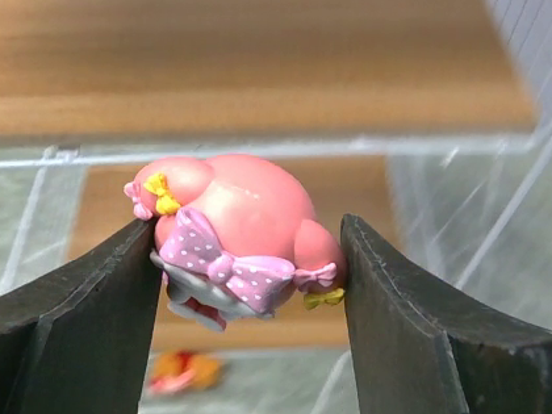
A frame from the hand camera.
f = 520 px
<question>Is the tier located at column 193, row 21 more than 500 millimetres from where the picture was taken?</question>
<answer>No.</answer>
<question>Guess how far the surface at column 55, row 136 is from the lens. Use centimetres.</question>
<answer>20.8 centimetres.</answer>
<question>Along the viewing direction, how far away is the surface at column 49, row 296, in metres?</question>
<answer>0.088 metres.</answer>
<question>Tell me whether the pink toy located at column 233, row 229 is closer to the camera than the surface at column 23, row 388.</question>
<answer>No.</answer>
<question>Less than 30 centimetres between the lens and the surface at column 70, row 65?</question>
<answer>Yes.</answer>
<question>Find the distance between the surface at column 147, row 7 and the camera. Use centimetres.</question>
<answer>25.2 centimetres.</answer>
